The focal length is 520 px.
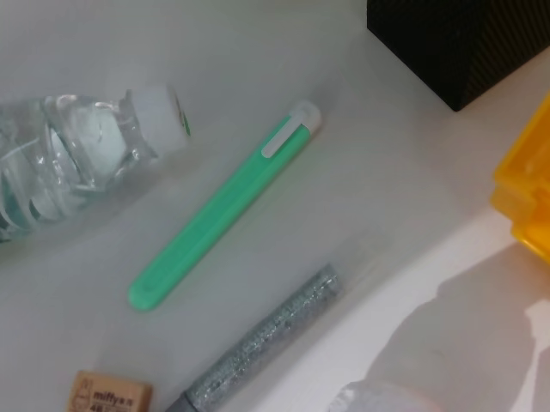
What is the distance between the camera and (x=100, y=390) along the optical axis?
22.3cm

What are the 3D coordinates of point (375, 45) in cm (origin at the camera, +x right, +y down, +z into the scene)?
(5.1, -8.6, 28.0)

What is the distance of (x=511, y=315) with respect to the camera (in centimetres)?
21.9

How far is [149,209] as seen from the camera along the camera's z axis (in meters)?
0.262

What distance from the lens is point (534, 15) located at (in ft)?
0.743

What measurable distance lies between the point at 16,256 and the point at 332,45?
0.196 meters

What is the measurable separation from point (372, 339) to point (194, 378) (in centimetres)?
7.9

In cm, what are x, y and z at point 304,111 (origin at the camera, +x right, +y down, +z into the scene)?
(1.2, -5.0, 26.7)

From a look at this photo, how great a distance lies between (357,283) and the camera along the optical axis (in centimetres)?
23.3

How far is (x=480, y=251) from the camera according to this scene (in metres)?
0.231

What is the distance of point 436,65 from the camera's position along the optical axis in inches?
9.71

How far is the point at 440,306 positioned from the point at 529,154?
0.080 m

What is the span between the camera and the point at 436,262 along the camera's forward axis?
232mm

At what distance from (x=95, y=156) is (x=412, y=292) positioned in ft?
0.482

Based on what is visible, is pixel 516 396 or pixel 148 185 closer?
pixel 516 396

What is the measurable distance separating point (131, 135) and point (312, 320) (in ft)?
0.364

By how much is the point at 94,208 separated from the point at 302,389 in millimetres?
137

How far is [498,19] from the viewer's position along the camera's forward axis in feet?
0.684

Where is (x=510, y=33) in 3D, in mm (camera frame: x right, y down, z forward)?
(99, -75, 226)

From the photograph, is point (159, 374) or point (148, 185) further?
point (148, 185)
